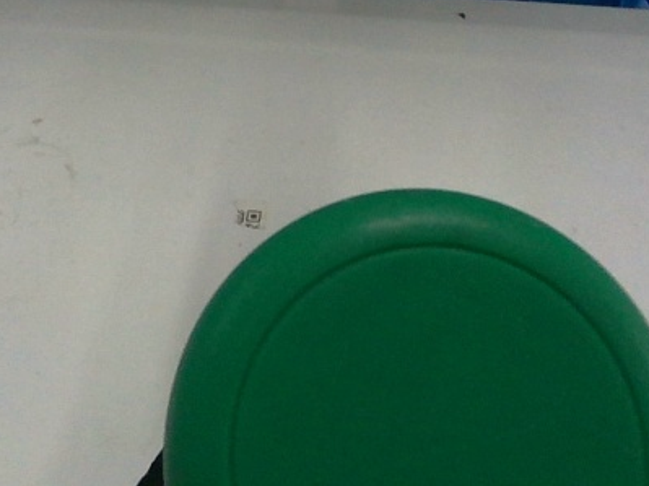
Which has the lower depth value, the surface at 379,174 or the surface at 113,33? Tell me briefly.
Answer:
Going with the surface at 379,174.
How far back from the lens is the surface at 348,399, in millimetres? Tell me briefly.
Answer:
It's about 68mm away.
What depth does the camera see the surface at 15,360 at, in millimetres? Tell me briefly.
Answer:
The surface at 15,360 sits about 304mm away.
